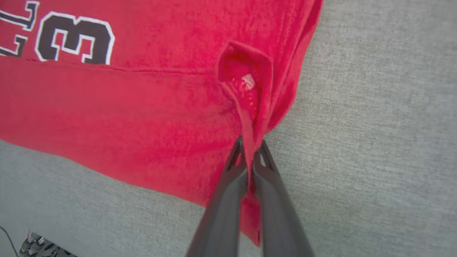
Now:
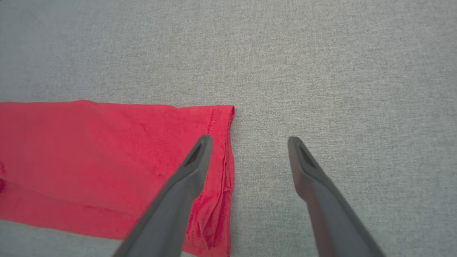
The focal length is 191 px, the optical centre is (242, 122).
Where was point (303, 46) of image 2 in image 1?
[446, 79]
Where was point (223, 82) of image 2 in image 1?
[294, 108]
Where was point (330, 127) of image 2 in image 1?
[440, 225]
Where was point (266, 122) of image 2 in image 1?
[347, 192]
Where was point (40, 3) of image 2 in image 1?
out of view
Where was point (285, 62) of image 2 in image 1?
[407, 100]
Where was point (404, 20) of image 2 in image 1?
out of view
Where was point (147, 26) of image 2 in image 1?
out of view
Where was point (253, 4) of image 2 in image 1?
out of view
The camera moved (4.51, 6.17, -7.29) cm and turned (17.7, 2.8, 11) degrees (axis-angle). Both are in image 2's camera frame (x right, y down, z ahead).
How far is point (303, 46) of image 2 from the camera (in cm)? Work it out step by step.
In image 1: (446, 79)
Lens distortion: too large to triangulate
Depth by eye ≈ 18.4 cm
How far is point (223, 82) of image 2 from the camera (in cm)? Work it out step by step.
In image 1: (294, 108)
Lens distortion: small
With the camera's turn undone = (294, 108) rotated by (-17.7, -2.8, -11) degrees = (287, 158)
Parallax in y = 158 − 82 = 76 px
Pixels from centre = 158 − 122 = 36 px
Depth = (focal length × move down − pixels from centre × move ahead) / parallax = (191 × 6.17 − 36 × (-7.29)) / 76 = (1178.47 − (-262.44)) / 76 = 1440.91 / 76 = 19.0 cm
